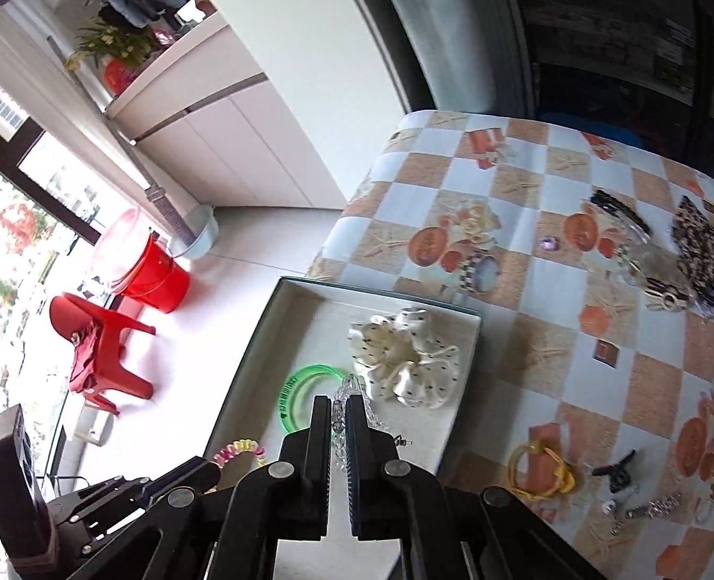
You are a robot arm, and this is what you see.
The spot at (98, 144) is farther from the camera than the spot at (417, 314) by 77.5 centimeters.
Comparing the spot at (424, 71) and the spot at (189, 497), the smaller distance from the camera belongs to the spot at (189, 497).
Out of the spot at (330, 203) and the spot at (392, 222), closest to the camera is the spot at (392, 222).
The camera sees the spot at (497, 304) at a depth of 28.7 centimeters.
